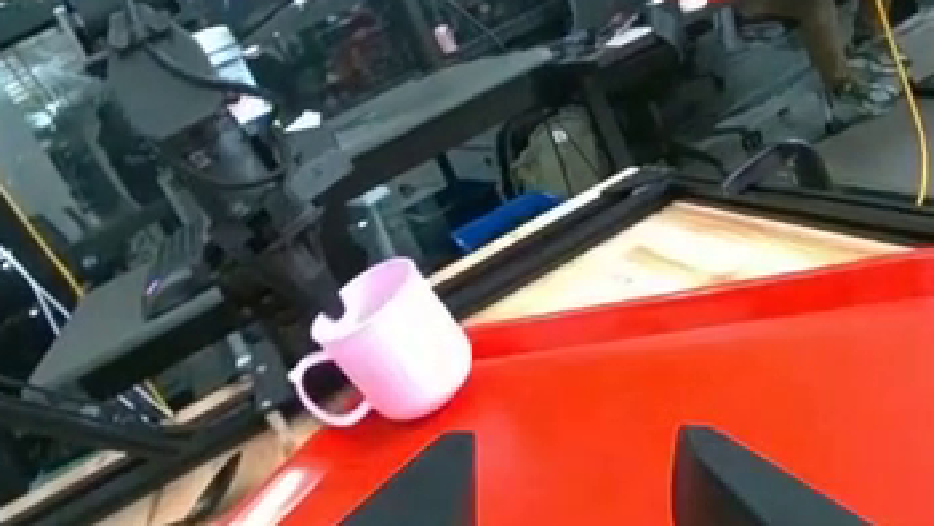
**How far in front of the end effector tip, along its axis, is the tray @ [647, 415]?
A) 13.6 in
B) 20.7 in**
A

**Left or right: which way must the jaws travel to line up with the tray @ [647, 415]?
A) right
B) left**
A

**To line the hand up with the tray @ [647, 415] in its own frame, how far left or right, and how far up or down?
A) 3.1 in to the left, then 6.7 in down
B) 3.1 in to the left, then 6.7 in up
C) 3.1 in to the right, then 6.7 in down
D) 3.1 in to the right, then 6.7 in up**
C

